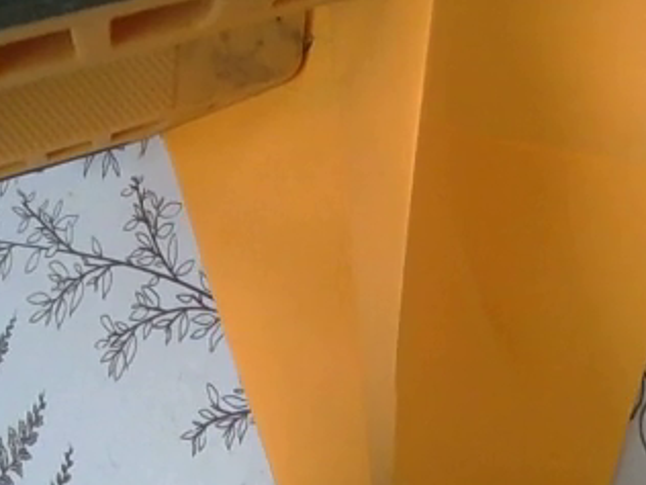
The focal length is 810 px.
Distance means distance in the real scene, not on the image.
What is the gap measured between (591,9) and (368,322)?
0.163 feet

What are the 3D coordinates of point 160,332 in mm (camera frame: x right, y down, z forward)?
(-27, 15, 136)

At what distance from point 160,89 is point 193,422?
0.172 feet

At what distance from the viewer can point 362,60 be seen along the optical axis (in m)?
0.117

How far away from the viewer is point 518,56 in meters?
0.102

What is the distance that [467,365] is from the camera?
0.101m

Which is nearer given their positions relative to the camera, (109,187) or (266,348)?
(266,348)

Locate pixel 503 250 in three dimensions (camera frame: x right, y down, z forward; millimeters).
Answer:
(23, 1, 101)

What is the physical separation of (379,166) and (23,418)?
0.086m

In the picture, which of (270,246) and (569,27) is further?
(270,246)

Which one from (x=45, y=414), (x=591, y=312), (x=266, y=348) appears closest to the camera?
(x=591, y=312)

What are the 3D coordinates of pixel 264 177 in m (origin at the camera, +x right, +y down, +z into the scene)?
(-0.009, -0.010, 0.127)

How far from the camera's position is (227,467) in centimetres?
12.4

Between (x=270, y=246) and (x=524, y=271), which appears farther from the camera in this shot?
(x=270, y=246)

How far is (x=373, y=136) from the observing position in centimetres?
11.4

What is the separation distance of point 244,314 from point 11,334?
58 millimetres

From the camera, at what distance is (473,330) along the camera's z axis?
3.98 inches

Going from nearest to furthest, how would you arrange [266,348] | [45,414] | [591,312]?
1. [591,312]
2. [266,348]
3. [45,414]

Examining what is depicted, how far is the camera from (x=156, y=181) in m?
0.143

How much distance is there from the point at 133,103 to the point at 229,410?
0.049 meters

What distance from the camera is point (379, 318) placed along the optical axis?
109 millimetres

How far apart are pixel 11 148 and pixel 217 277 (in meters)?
0.036

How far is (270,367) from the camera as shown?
0.121 metres
